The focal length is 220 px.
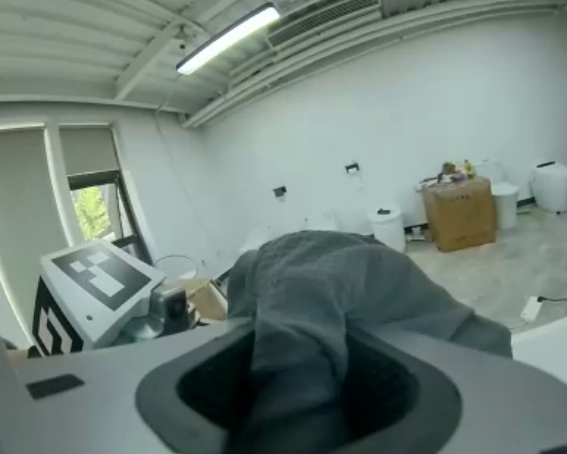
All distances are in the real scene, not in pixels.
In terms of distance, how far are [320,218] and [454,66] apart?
259.9 cm

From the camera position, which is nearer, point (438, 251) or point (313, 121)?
point (438, 251)

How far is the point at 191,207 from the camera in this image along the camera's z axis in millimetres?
3149

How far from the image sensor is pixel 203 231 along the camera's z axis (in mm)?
3260

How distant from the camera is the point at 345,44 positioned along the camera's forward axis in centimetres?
201.2

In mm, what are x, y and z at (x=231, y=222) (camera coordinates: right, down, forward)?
(-894, -70, 3775)

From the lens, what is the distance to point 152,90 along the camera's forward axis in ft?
7.862

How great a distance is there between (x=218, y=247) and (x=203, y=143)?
1.756 m

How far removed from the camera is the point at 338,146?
2765 millimetres

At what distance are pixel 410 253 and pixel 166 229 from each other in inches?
116.17

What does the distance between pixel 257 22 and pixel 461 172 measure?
8.193 ft

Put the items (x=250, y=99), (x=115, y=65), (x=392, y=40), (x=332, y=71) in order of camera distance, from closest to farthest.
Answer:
1. (x=115, y=65)
2. (x=392, y=40)
3. (x=332, y=71)
4. (x=250, y=99)

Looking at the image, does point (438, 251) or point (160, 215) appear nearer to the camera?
point (438, 251)

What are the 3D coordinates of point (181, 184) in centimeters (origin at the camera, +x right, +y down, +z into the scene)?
(-148.2, -59.8, 305.0)

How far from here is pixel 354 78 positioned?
94.87 inches

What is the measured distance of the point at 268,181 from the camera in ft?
10.992

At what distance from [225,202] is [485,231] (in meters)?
3.618

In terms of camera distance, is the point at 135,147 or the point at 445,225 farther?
the point at 135,147

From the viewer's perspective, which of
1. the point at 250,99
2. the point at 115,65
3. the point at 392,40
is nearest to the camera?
the point at 115,65

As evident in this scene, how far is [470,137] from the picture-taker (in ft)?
6.646

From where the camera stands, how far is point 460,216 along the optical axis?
67.36 inches

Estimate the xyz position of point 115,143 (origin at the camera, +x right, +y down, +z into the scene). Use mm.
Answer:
(-2160, -1021, 2370)

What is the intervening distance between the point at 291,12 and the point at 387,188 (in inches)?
89.64
